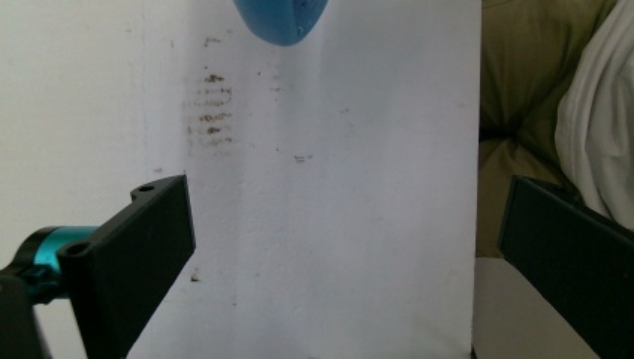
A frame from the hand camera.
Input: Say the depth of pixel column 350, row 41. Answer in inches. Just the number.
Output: 11.3
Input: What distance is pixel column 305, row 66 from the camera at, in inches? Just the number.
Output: 11.3
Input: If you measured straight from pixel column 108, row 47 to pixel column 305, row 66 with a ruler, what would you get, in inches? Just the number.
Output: 6.8
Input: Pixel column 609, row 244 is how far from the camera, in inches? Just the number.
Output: 2.6
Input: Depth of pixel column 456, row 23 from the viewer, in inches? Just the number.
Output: 11.4
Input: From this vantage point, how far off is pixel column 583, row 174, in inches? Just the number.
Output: 14.3
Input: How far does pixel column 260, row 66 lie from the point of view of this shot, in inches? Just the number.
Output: 11.2
